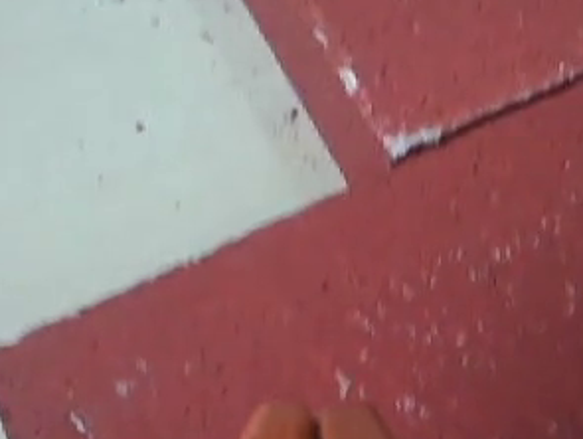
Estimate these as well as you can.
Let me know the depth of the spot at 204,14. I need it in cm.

The camera sees the spot at 204,14 at a depth of 37.6 cm.

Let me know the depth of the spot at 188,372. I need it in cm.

The camera sees the spot at 188,372 at a depth of 26.0 cm.

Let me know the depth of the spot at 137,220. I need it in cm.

The camera sees the spot at 137,220 at a depth of 33.6 cm.

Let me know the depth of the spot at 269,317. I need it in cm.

The camera sees the spot at 269,317 at a depth of 26.8 cm.

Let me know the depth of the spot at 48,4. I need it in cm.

The camera sees the spot at 48,4 at a depth of 37.5 cm.

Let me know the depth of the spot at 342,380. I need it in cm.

The camera sees the spot at 342,380 at a depth of 26.0 cm.

